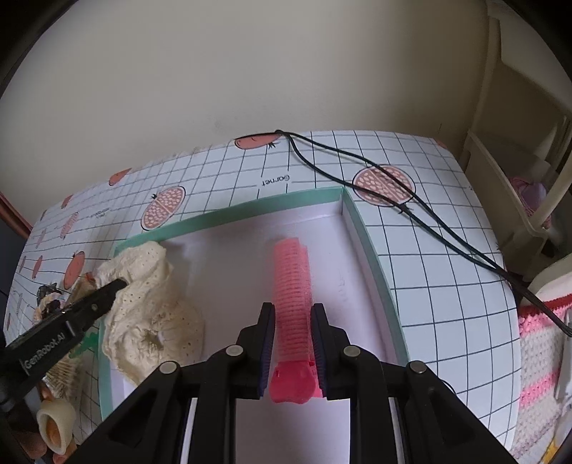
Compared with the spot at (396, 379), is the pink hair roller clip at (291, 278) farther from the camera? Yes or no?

Yes.

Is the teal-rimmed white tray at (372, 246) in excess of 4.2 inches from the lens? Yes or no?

Yes.

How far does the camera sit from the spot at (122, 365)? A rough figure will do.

11 centimeters.

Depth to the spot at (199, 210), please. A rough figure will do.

22 centimeters.

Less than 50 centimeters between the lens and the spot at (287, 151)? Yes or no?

Yes.

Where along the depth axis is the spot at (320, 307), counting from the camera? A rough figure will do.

11 centimeters.

